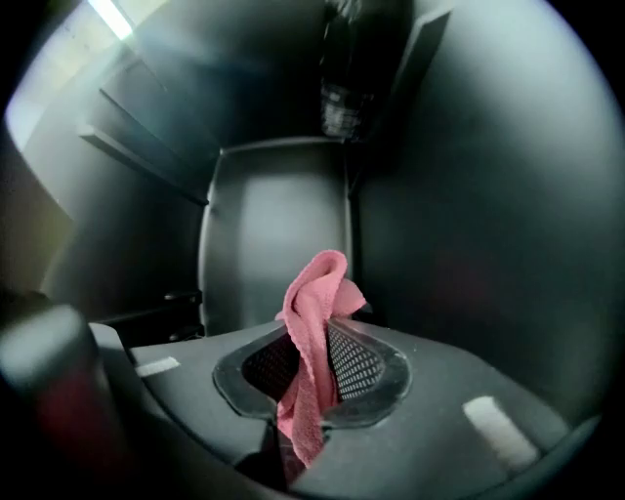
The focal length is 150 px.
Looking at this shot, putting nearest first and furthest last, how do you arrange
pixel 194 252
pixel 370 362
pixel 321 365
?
pixel 370 362
pixel 321 365
pixel 194 252

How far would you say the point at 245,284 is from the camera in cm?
25.0

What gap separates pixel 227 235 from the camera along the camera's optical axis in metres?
0.260

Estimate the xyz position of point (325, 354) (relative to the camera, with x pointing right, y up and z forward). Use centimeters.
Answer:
(0.8, -8.0, 9.4)

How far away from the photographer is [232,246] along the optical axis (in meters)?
0.258

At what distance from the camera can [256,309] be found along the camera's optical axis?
24.5cm

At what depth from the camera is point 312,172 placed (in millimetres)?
269

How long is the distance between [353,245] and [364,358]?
193 mm

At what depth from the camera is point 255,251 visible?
257 millimetres

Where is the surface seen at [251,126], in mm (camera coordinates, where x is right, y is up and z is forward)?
(-126, 236, 231)

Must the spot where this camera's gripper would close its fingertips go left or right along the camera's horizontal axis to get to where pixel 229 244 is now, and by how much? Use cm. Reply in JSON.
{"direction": "left", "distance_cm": 15.8}

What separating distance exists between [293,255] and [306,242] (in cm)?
3.1

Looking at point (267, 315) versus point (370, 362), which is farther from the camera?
point (267, 315)

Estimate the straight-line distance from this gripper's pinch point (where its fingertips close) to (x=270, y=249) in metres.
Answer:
0.174

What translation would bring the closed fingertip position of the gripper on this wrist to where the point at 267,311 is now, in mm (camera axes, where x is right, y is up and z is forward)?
(-79, -63, 138)

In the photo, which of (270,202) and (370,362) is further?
(270,202)

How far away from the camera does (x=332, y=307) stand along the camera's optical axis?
105 millimetres

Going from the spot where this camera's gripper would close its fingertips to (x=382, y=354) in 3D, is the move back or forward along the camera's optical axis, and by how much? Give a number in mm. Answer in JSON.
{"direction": "back", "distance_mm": 49}

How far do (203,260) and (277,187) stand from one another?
0.206 m

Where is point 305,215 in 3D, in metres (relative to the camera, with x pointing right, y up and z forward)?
(-0.018, 0.055, 0.261)

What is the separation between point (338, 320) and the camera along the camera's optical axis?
97mm

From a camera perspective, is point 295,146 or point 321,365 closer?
point 321,365

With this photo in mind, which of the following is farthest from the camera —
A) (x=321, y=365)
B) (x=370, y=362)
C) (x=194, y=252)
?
(x=194, y=252)

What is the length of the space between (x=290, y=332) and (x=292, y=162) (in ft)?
0.961

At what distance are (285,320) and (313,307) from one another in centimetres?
2.2

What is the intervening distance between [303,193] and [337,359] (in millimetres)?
253

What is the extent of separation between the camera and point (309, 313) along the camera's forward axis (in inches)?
3.82
